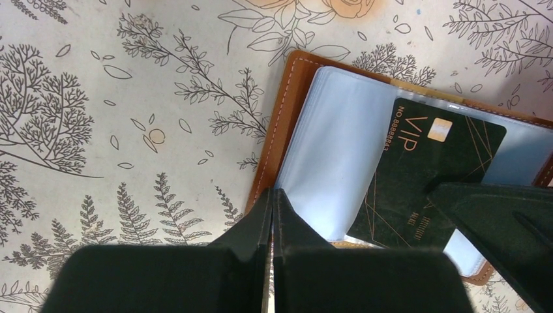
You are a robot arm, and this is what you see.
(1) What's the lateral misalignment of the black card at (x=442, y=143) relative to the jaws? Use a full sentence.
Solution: Centering the tool tip on the black card at (x=442, y=143) calls for a sideways translation of 0.088 m to the right.
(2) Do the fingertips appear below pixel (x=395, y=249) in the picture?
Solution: No.
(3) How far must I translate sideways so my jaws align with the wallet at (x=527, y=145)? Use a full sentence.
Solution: The left-right offset of the wallet at (x=527, y=145) with respect to the end effector is 0.127 m to the right.
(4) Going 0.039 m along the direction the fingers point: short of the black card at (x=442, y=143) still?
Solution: no
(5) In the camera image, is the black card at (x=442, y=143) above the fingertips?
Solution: Yes.
